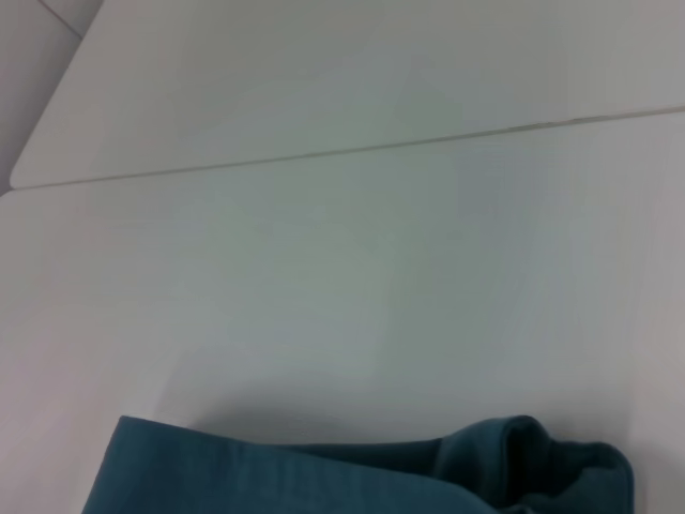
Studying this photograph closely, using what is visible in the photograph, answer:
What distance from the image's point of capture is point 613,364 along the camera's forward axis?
266mm

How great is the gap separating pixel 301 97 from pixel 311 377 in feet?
0.745

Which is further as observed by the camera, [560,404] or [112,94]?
[112,94]

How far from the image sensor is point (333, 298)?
14.42 inches

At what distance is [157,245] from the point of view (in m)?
0.489

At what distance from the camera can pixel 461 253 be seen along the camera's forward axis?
13.12 inches

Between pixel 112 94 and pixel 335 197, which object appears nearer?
pixel 335 197

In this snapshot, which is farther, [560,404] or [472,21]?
[472,21]

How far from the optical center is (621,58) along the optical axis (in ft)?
1.109

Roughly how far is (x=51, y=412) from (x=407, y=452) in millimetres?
297

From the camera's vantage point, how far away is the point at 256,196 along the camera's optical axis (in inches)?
17.78

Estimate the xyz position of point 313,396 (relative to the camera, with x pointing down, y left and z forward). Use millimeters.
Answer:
(72, 19, 340)

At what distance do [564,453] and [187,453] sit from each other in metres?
0.161

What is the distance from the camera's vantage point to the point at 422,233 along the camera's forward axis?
0.354m

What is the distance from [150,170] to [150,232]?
7.2 cm

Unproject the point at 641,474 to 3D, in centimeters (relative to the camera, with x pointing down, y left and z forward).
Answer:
(8.0, -10.8, 24.2)

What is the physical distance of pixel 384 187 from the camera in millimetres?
387

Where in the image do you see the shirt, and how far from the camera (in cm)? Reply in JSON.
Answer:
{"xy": [353, 475], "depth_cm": 26.0}
